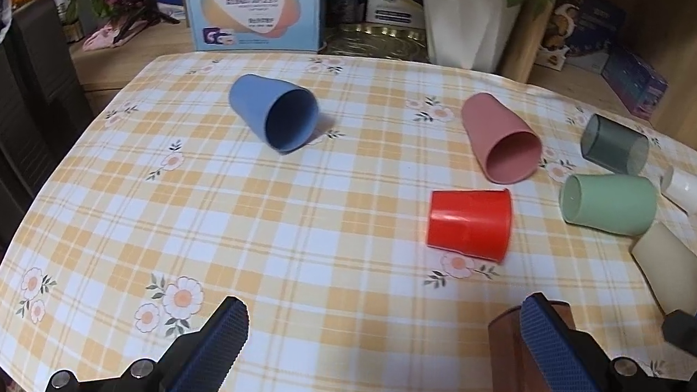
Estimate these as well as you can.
Q: If someone denied that the brown cup at (x=522, y=376) is nearer the camera than the dark green cup at (x=614, y=143), would they be wrong or right?
A: Wrong.
Q: To correct an aim that landed on the red cup at (x=470, y=224) when the mint cup at (x=608, y=203) was the target, which way in the image should it move, right or left?
A: Right.
Q: Reading the image from right to left, which do you come to first, the dark green cup at (x=614, y=143) or the red cup at (x=470, y=224)?
A: The dark green cup.
Q: If pixel size alone were used to judge real size, would that method underestimate or overestimate the dark green cup at (x=614, y=143) relative to the red cup at (x=470, y=224)?
A: Underestimate.
Q: Which side of the brown cup at (x=522, y=376) do I nudge, right or left, so it ends up closer to the middle of the image?
A: Right.
